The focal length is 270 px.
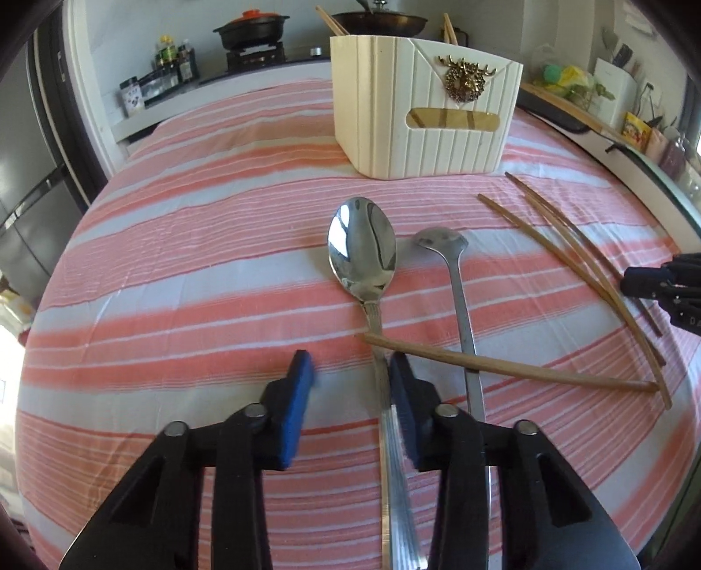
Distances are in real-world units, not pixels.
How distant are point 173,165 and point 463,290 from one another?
0.350m

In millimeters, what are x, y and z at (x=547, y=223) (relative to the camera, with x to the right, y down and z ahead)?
(175, -56, 192)

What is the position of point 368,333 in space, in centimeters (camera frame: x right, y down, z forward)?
(0.9, 2.4, 13.2)

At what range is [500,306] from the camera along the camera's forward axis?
14.2 cm

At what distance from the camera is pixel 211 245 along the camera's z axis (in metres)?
0.175

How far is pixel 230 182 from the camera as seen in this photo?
0.226 m

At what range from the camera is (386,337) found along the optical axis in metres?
0.133

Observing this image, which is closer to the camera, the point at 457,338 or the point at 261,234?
the point at 457,338

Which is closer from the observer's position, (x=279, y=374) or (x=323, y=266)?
(x=279, y=374)

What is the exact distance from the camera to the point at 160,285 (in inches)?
6.07

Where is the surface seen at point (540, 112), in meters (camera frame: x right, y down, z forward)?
(0.429, -0.393, 0.410)

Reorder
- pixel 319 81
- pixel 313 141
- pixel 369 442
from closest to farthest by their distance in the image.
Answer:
pixel 369 442, pixel 313 141, pixel 319 81

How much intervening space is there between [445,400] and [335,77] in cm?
28.2

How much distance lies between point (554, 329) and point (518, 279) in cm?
4.1

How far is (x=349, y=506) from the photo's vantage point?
0.274 feet

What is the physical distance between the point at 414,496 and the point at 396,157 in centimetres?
22.7

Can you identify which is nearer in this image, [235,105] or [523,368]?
[523,368]

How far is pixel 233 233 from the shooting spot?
7.18 inches

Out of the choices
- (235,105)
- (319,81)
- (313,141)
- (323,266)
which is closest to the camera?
(323,266)

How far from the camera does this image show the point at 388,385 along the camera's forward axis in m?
0.117

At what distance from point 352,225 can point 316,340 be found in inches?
2.64

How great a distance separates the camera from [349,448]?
0.100m

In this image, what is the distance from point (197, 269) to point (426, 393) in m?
0.157
